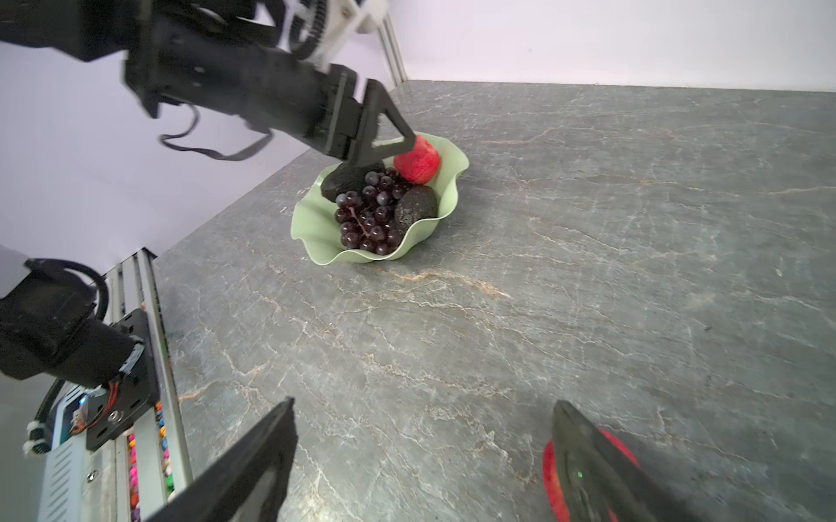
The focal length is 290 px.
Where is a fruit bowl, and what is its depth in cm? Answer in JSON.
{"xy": [315, 227], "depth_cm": 37.7}
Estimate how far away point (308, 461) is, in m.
0.240
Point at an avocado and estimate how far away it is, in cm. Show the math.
Pixel: (346, 178)
Edges: (320, 188), (384, 166)
Size in pixels = √((384 − 320)² + (188 − 166)²) = 68 px
Actual size ≈ 8.9 cm
Distance = focal length × actual size ÷ size in pixels = 290 × 8.9 ÷ 68 = 38.0 cm
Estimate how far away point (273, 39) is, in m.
0.206
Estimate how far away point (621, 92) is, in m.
0.450
